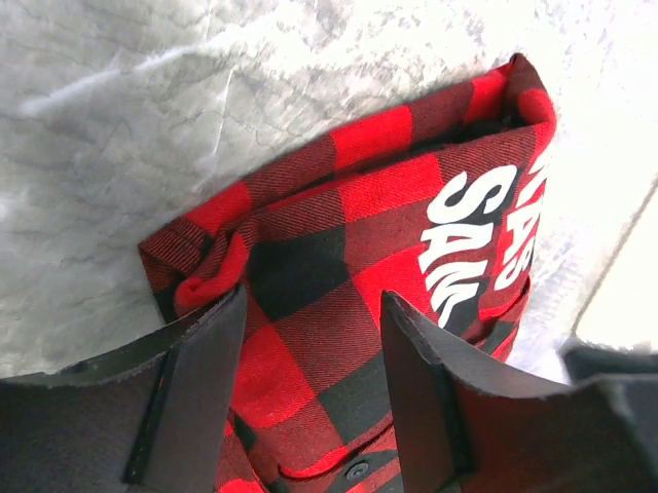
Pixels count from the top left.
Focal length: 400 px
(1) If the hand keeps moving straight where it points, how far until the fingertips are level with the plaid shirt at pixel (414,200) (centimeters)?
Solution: Something like 3.2 cm.
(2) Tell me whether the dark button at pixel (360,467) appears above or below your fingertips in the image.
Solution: In the image, the dark button at pixel (360,467) is below the fingertips.
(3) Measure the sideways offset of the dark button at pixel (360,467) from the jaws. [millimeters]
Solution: For the dark button at pixel (360,467): 23 mm right.
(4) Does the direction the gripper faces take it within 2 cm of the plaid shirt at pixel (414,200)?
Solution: Nope
